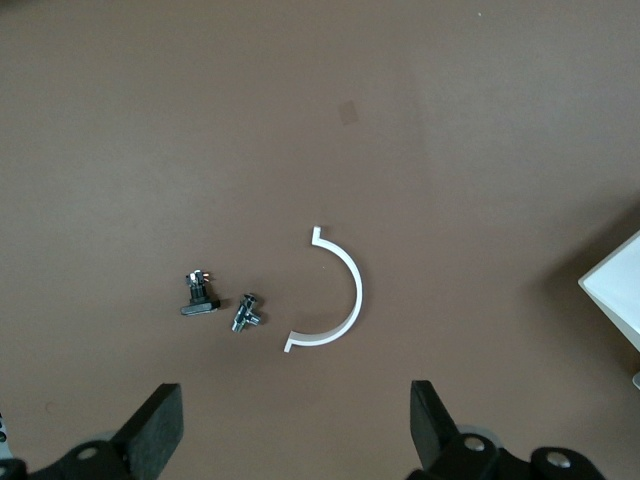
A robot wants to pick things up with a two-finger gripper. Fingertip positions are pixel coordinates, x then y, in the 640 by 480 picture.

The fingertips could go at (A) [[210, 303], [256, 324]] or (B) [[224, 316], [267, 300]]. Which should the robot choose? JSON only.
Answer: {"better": "B", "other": "blocked"}

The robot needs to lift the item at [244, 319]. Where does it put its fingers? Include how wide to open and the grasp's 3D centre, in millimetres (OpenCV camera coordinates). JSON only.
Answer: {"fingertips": [[228, 298], [267, 332]], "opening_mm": 78, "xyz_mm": [-114, 108, 589]}

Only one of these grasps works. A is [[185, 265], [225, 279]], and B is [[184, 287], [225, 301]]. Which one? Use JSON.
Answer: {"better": "B", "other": "slips"}

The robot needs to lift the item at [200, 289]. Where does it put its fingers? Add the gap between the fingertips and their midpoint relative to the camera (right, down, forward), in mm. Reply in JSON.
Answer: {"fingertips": [[185, 268], [218, 315]], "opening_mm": 86, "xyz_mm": [-183, 73, 587]}

